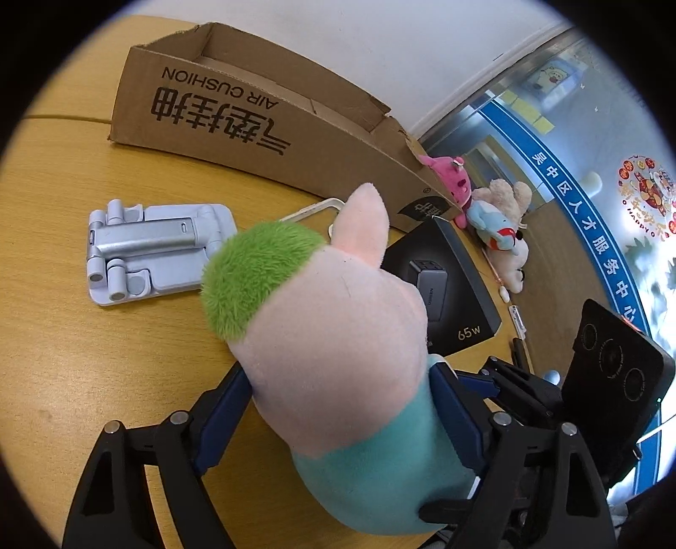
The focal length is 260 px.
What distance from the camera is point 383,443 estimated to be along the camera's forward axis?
8.3 cm

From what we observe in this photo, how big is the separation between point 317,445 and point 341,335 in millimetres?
46

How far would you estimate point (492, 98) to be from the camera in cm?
76.5

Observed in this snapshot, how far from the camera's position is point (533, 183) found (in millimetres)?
673

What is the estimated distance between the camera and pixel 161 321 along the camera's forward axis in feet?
0.40

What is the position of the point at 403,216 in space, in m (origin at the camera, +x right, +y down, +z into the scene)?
(0.076, -0.091, 0.294)

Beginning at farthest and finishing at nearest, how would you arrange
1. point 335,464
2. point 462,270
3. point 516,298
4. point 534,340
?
point 516,298 → point 534,340 → point 462,270 → point 335,464

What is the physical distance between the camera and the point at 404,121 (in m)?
0.94

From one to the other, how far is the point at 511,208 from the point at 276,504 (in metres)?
0.85

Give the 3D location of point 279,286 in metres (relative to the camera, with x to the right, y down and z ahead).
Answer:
(-0.021, -0.002, 0.089)

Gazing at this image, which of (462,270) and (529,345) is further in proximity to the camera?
(529,345)

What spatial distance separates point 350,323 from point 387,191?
20.6cm

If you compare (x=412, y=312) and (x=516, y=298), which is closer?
(x=412, y=312)

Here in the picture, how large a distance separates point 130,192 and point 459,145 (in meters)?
1.20

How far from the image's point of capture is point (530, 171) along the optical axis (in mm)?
676

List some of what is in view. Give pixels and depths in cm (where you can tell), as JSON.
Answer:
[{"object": "open cardboard box", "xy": [254, 110], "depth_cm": 14.6}, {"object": "grey folding stand", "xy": [152, 249], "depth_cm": 11.8}, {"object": "plush pig", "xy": [338, 338], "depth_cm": 8.4}, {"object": "wooden table", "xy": [64, 338]}]

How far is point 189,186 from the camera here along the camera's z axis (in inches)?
6.66

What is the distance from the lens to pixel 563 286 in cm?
58.8
